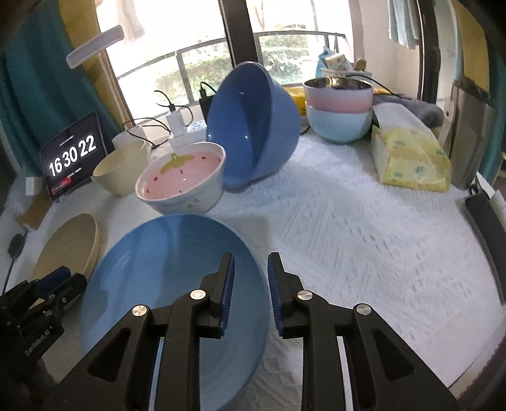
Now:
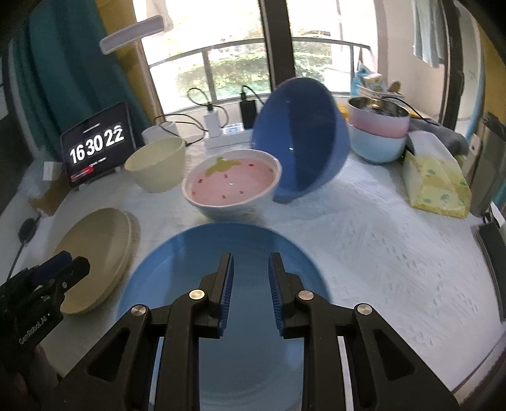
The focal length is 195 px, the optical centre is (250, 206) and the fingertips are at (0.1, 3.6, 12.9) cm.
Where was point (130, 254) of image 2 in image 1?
[97, 254]
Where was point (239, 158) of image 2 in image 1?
[192, 152]
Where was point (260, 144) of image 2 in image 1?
[215, 136]
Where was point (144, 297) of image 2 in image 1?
[106, 291]
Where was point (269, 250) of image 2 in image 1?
[216, 240]
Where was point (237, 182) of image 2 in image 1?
[190, 176]
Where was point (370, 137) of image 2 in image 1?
[330, 115]
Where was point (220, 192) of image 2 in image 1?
[176, 187]
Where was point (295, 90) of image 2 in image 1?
[242, 77]
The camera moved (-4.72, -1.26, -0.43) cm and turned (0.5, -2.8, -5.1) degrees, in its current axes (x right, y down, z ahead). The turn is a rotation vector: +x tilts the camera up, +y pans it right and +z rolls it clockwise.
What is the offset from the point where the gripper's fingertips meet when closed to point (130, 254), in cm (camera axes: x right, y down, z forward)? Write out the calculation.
Match in image 1: (97, 254)
Lens distortion: too large to triangulate
Estimated depth ≈ 22.5 cm
Right of the camera ≈ -16.4 cm
Down from the camera ≈ 6.5 cm
From the fingertips = (right, down, depth) - fingertips = (-16.4, 6.5, 22.5) - (0.1, 3.6, 12.9) = (-16.5, 2.9, 9.6) cm
Would closing now pinch that exact spot? no
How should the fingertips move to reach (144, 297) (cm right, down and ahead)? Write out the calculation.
Match in image 1: (106, 291)
Lens distortion: too large to triangulate
Estimated depth ≈ 16.6 cm
Right of the camera ≈ -11.1 cm
Down from the camera ≈ 9.5 cm
From the fingertips = (right, down, depth) - fingertips = (-11.1, 9.5, 16.6) - (0.1, 3.6, 12.9) = (-11.2, 5.9, 3.7) cm
Would closing now pinch that exact spot? no
